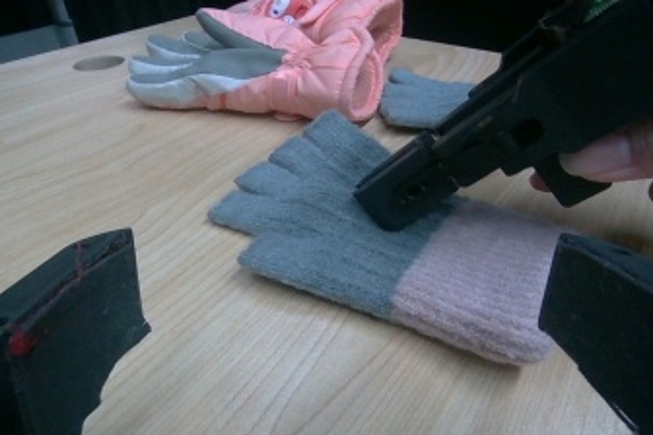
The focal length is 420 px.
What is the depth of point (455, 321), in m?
0.145
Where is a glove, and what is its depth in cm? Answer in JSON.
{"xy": [257, 70], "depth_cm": 29.7}
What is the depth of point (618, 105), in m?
0.120
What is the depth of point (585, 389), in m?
0.138
